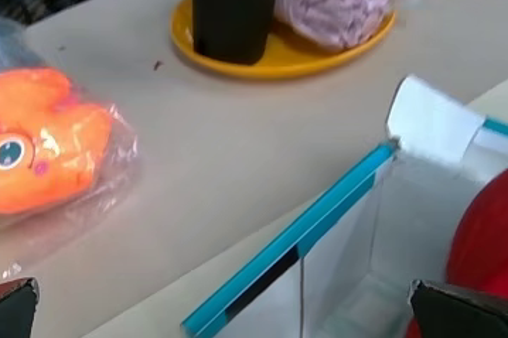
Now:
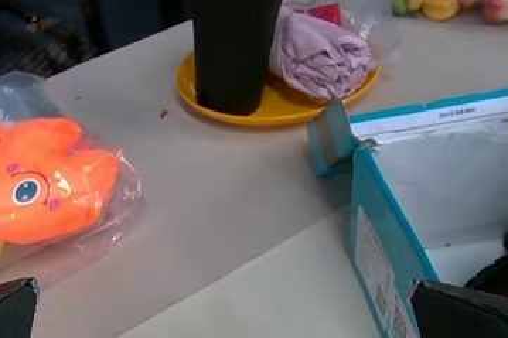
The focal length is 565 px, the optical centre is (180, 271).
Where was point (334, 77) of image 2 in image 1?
[348, 21]
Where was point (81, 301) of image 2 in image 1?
[74, 276]
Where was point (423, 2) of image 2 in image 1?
out of view
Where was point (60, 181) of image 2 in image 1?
[46, 141]
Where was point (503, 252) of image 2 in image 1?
moved
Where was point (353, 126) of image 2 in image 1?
moved
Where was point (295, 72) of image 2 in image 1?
[303, 17]
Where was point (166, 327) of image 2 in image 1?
[170, 303]
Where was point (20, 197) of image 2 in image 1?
[2, 160]
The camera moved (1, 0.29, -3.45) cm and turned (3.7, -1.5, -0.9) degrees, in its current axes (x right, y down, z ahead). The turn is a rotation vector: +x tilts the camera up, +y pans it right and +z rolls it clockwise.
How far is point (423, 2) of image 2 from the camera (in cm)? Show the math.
In image 1: out of view, so can't triangulate
Depth ≈ 50.0 cm
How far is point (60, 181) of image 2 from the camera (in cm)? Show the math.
In image 1: (46, 141)
Lens distortion: small
Corrected for the turn = (46, 141) rotated by (-3.7, 1.5, 0.9) degrees = (65, 178)
Shift in x = 65 - 60 = 5 px, too small to triangulate
Depth ≈ 35.0 cm
